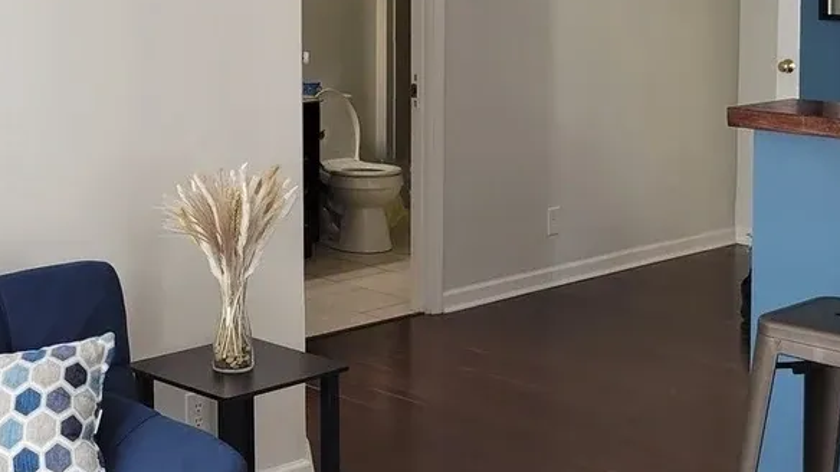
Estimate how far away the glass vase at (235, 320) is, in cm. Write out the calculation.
Opposite edges: (227, 280), (234, 374)
Physical size ≈ 22.1 cm
Size in the image = √((234 − 227)² + (374 − 280)²) = 94 px
Focal length ≈ 1440 px
Depth = focal length × physical size ÷ size in the image = 1440 × 22.1 ÷ 94 = 338.6 cm
